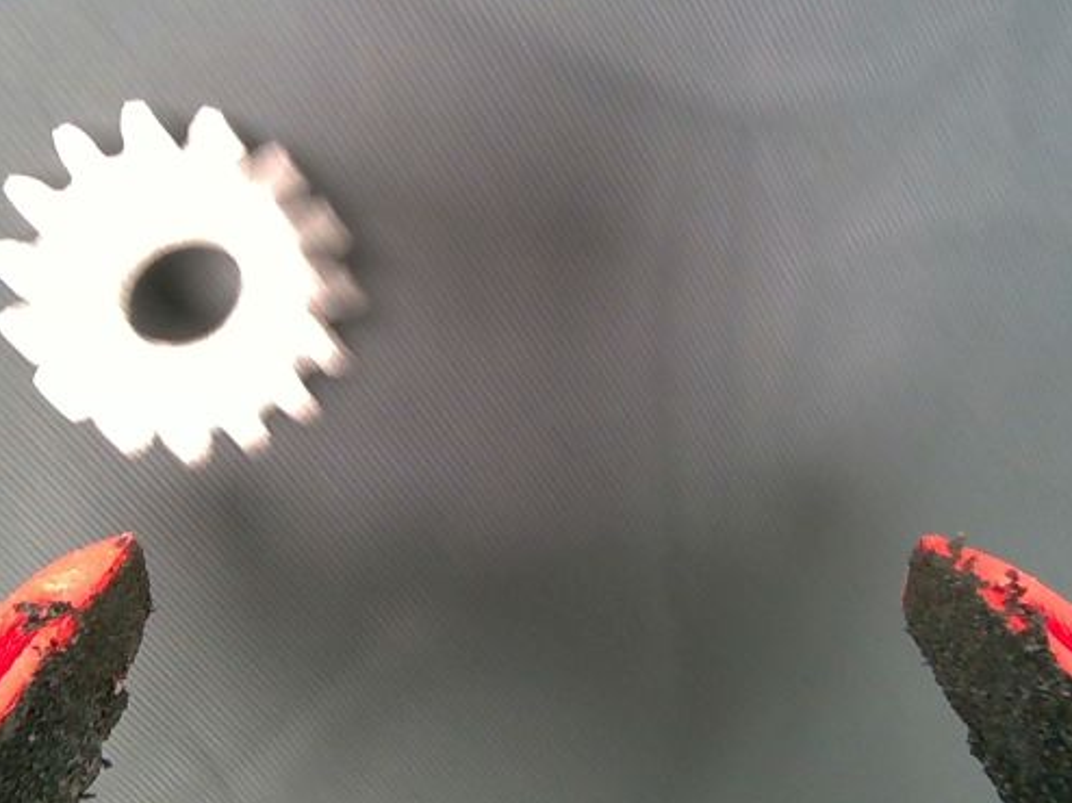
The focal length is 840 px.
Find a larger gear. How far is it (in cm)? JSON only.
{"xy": [157, 200], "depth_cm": 10.9}
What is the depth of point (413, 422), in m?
0.138
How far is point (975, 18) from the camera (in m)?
0.139
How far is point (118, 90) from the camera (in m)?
0.118
